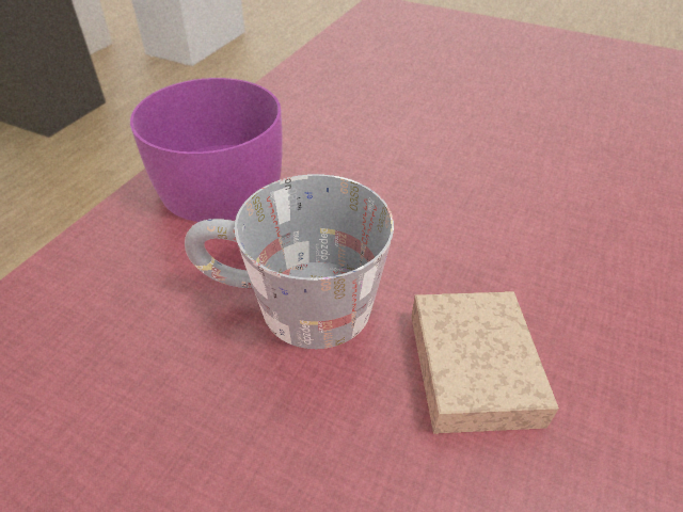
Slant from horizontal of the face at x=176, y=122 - 86°
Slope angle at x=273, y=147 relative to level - 88°
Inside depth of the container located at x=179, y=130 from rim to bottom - 5.1 cm
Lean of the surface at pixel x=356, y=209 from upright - 7°
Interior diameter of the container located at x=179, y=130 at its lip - 8.9 cm
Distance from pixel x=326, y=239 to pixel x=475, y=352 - 10.5 cm
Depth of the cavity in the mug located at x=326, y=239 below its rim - 5.8 cm
